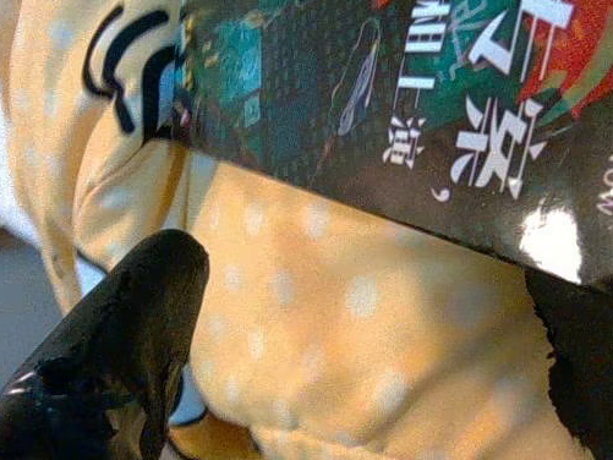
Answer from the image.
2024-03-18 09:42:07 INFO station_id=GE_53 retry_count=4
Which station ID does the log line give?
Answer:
The station ID in the log line is GE_53.
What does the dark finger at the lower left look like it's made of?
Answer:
It looks like shiny black plastic or rubber, with a worn surface.
What depth would a depth sensor at the camera report for the spot at pixel (612, 337)?
Answer:
6.9 cm
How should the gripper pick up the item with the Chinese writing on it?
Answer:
Grip it gently by an edge so that its glossy printed surface doesn't get scratched or bent.
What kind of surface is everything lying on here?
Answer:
Yellow fabric with pale spots
What's the range from the camera to the cover at pixel (434, 78)?
Answer:
9.0 cm
